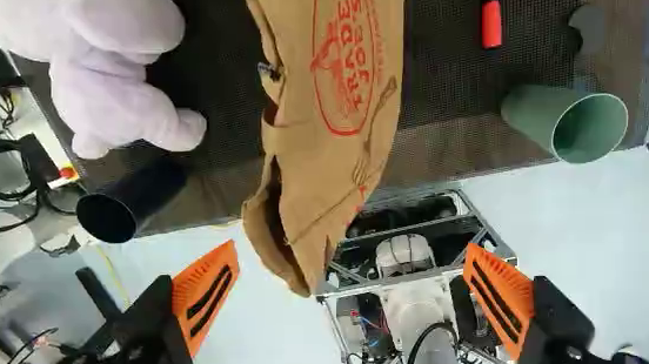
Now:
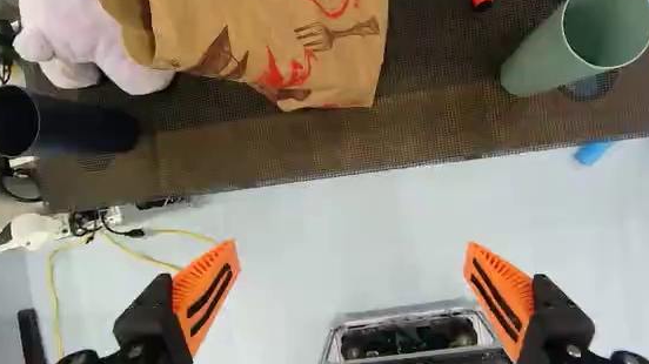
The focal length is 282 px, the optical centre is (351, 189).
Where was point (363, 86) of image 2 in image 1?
[386, 145]
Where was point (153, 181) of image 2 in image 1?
[206, 206]
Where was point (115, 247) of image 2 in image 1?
hidden
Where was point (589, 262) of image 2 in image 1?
[561, 186]
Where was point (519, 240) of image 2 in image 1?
[504, 173]
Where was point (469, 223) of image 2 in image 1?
hidden
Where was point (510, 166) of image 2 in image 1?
hidden
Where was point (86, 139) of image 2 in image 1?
[160, 205]
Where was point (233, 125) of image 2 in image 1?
hidden
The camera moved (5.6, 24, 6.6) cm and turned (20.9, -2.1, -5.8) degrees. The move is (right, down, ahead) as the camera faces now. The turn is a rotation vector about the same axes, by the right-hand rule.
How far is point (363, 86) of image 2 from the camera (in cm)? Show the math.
Match in image 1: (386, 145)
Lens distortion: small
Without the rotation = (386, 145) rotated by (-20.9, 2.1, 5.8) degrees = (396, 253)
Parallax in y = 253 - 86 = 167 px
Pixels from centre = 253 - 189 = 64 px
Depth = (focal length * move down - pixels from centre * move ahead) / parallax = (282 * 24 - 64 * 6.6) / 167 = (6768 - 422.4) / 167 = 6345.6 / 167 = 38.0 cm
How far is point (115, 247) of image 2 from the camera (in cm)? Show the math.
Match in image 1: hidden, so can't triangulate
Depth: about 120.8 cm
